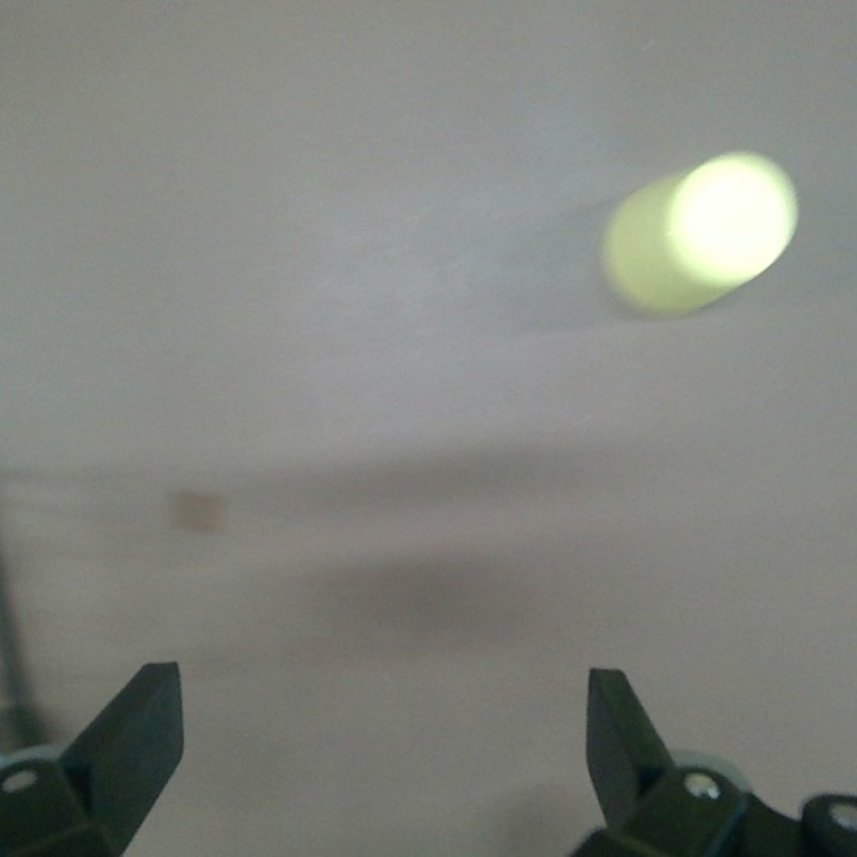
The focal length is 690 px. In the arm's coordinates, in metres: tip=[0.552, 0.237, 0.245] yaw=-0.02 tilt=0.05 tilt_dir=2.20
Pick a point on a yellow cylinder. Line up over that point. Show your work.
Yellow cylinder: at (691, 236)
Spot straight below the gripper: (426, 498)
Offset right in the picture ≈ 0.125 m
Offset up in the picture ≈ 0.136 m
Picture right, in the arm's axes = (cos(yaw), sin(yaw)) = (cos(-0.02), sin(-0.02)) = (1.000, -0.020)
Picture up, in the arm's axes = (-sin(yaw), cos(yaw)) = (0.020, 1.000)
Move = offset right * picture right + offset up * picture up = 0.125 * (1.000, -0.020) + 0.136 * (0.020, 1.000) = (0.128, 0.134) m
New position = tip + move = (0.552, 0.237) + (0.128, 0.134) = (0.680, 0.371) m
Distance to move = sqrt(0.128^2 + 0.134^2) = 0.185 m
Lined up before the move (within 0.02 m)? 0.185 >= 0.02, so no
